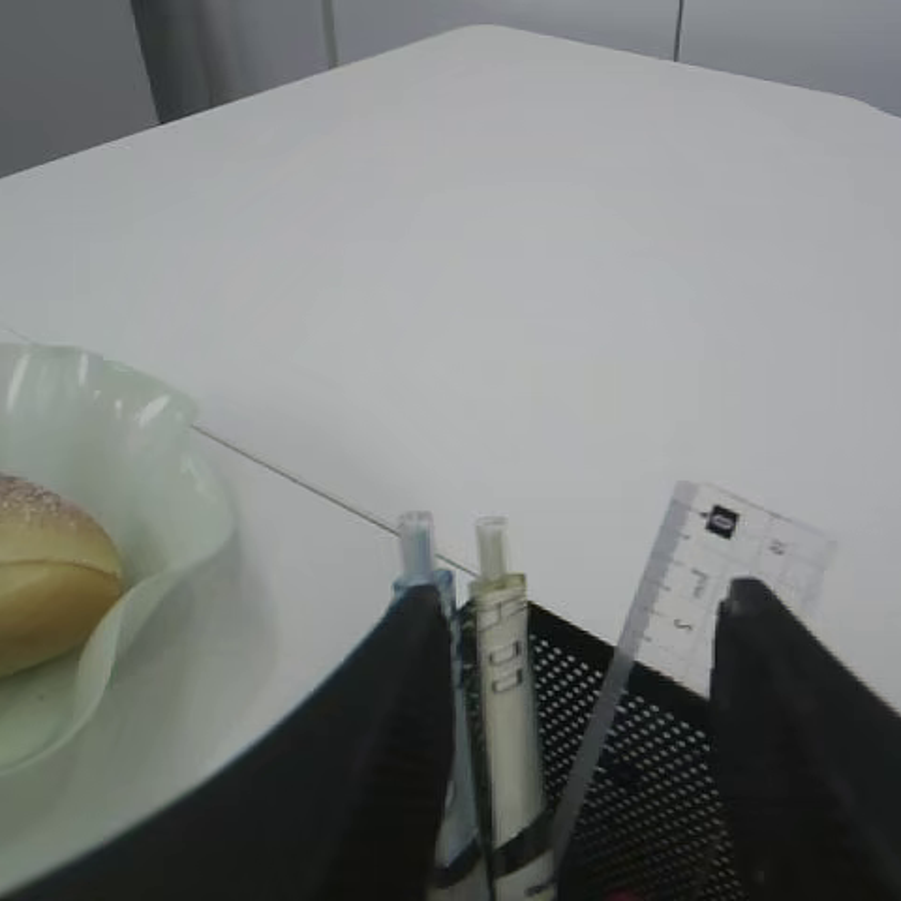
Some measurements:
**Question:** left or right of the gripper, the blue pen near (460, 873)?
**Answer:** left

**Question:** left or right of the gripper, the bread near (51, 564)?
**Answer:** left

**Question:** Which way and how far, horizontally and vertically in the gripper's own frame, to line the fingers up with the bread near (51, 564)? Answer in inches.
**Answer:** left by 5.9 inches; down by 3.0 inches

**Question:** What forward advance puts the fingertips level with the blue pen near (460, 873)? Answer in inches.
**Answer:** 0.5 inches

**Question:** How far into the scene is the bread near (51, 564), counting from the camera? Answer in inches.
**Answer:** 10.6 inches

